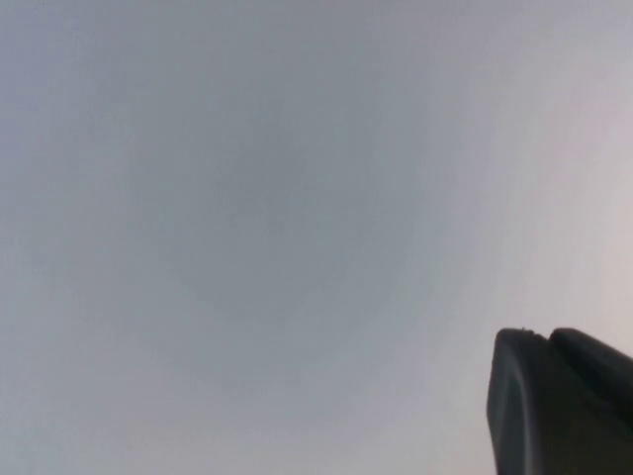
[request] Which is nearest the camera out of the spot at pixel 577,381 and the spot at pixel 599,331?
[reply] It looks like the spot at pixel 577,381 is nearer.
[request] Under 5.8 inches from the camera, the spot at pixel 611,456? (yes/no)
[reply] yes
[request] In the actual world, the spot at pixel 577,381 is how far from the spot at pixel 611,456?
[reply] Around 0.9 inches, point to point.
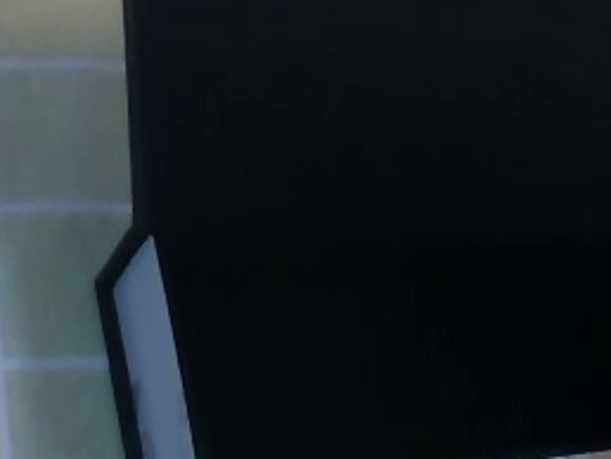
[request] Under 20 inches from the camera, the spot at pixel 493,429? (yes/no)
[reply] yes
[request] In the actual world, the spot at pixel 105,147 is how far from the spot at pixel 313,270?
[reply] Around 2.9 inches, point to point.
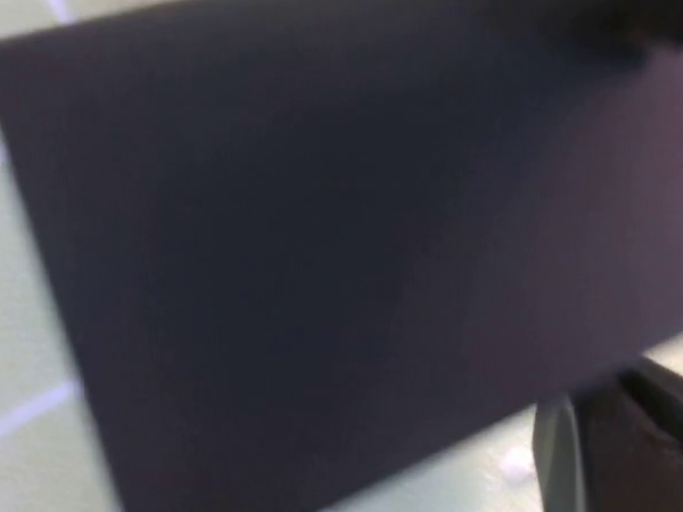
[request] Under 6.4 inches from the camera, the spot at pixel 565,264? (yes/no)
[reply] yes
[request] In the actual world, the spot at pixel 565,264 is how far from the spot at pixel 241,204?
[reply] Around 1.9 inches, point to point.
